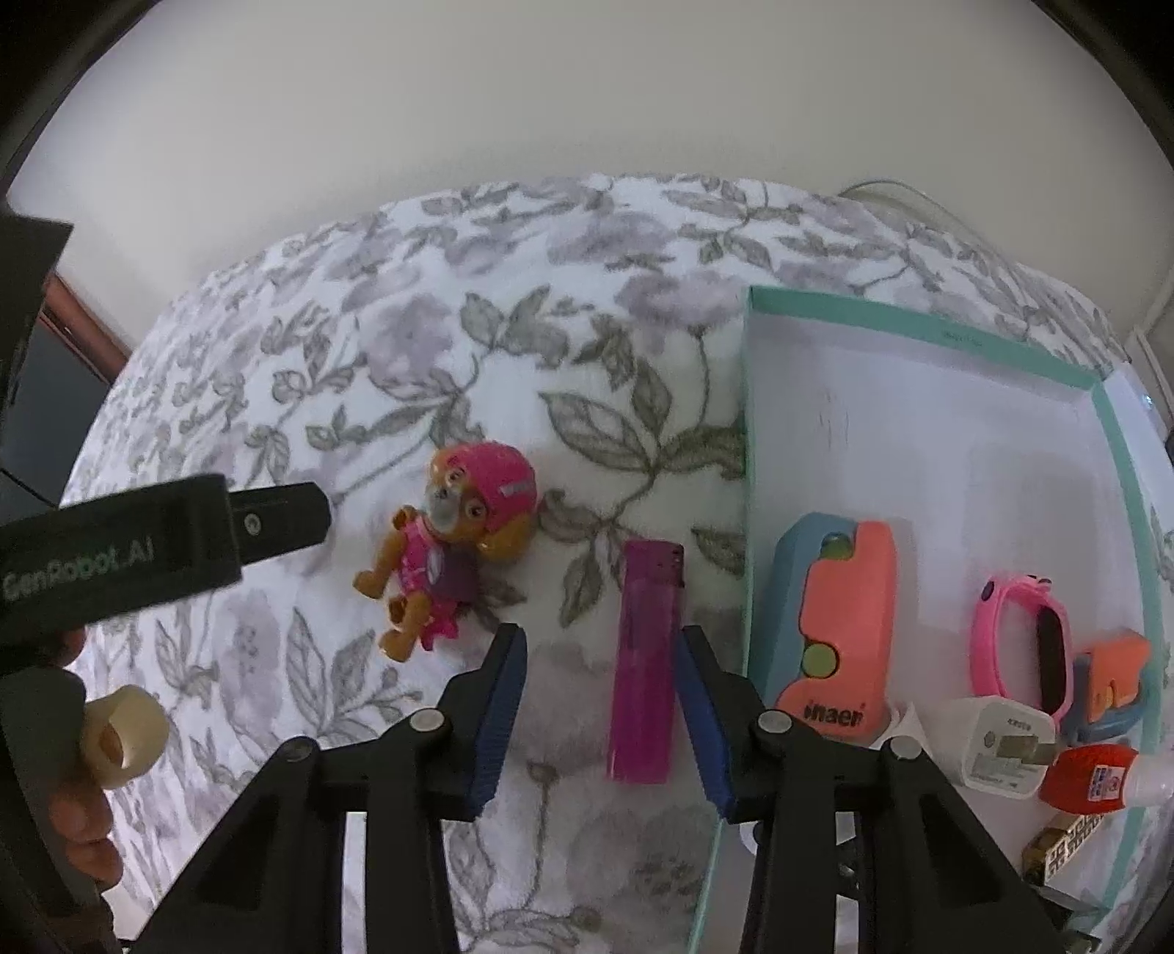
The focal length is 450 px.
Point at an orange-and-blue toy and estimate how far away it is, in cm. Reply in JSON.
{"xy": [821, 643], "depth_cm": 11.2}
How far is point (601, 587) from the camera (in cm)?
15.9
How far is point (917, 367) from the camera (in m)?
0.168
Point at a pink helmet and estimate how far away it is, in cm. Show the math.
Pixel: (503, 475)
Opposite edges: (478, 443), (518, 514)
Size in the image = √((518 - 478)² + (514 - 443)²) = 81 px
Physical size ≈ 2.9 cm
Distance from the camera = focal length · physical size / size in the image = 450 · 2.9 / 81 = 16.1 cm
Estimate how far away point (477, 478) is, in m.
0.143
